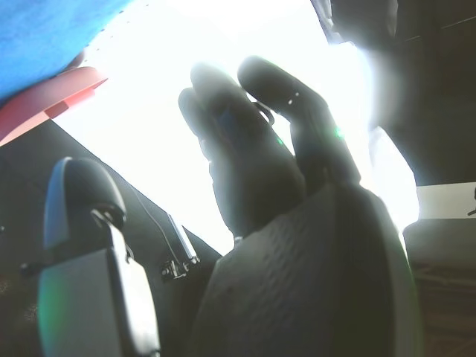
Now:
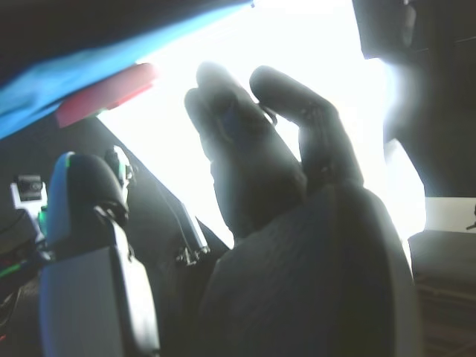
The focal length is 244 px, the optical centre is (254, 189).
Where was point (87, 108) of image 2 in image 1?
[22, 118]
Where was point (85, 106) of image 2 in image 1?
[19, 116]
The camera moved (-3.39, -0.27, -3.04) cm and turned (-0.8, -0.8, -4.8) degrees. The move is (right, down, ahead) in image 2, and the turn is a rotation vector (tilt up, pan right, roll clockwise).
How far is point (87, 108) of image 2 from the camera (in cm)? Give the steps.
Same point in image 1: (22, 118)
Lens distortion: too large to triangulate
Depth ≈ 25.7 cm
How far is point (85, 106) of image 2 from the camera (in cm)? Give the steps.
Same point in image 1: (19, 116)
Lens distortion: too large to triangulate
Depth ≈ 25.7 cm
